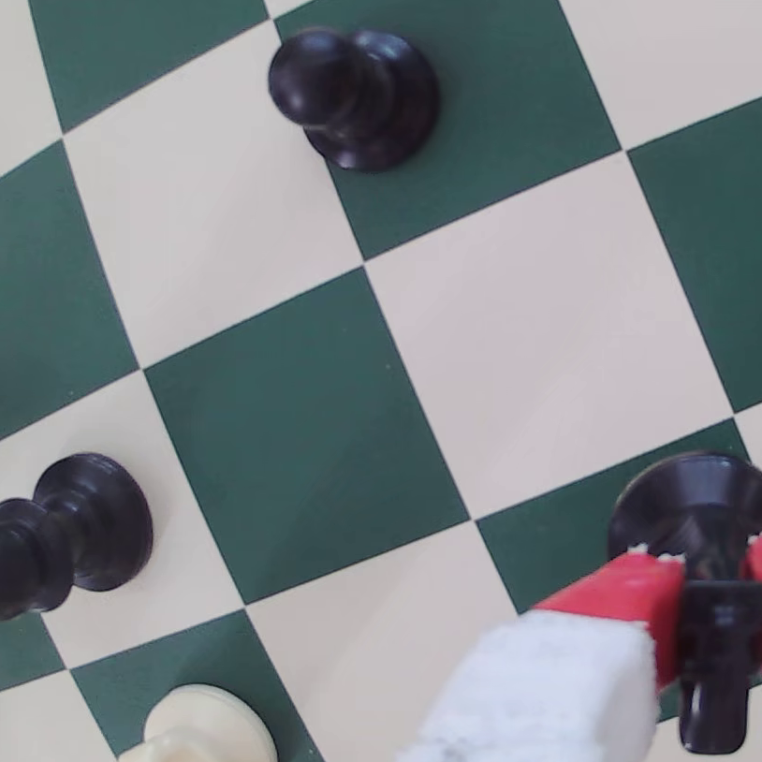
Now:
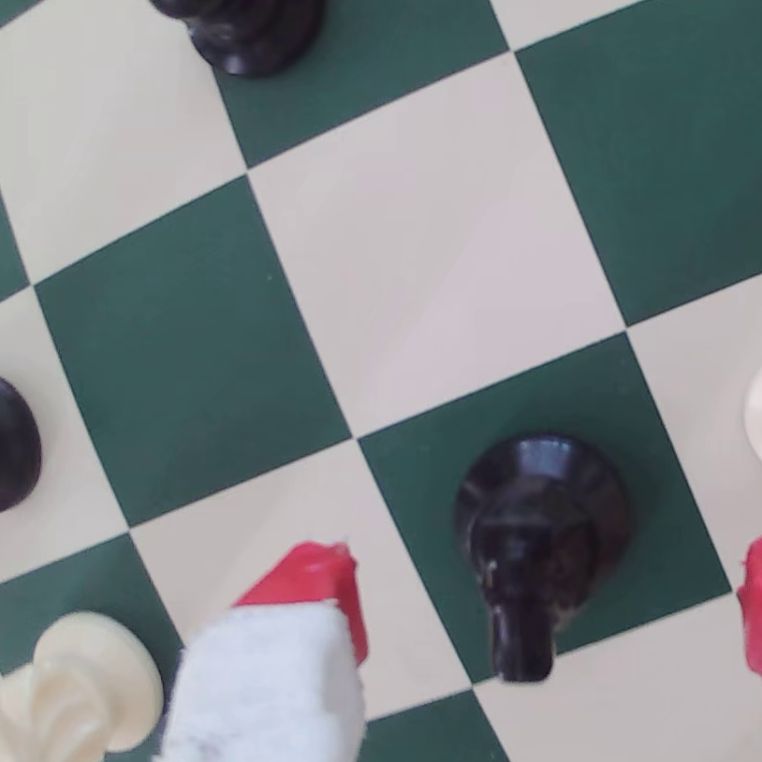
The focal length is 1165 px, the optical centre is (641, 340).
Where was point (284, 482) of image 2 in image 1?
[403, 561]
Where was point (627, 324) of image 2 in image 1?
[735, 410]
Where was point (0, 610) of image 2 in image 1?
[109, 684]
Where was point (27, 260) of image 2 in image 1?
[136, 344]
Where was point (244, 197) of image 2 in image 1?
[361, 288]
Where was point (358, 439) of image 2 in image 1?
[476, 521]
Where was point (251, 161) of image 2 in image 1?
[368, 253]
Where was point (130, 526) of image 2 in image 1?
[246, 603]
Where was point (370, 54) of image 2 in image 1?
[484, 152]
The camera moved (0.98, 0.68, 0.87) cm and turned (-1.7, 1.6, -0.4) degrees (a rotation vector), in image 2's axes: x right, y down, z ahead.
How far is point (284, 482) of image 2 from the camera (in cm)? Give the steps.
Same point in image 1: (403, 561)
Lens distortion: too large to triangulate
Depth ≈ 14.5 cm
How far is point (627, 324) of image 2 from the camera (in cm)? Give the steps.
Same point in image 1: (735, 410)
Lens distortion: small
Corrected for the turn = (735, 410) rotated by (1.7, -1.6, 0.4) degrees = (702, 376)
Disparity in x = 702 - 627 = 75 px
Pixels from centre = 702 - 641 = 61 px
Depth = (focal length × move right - pixels from centre × move ahead) / disparity = (1165 × 0.98 - 61 × 0.87) / 75 = (1141.7 - 53.07) / 75 = 1088.63 / 75 = 14.5 cm
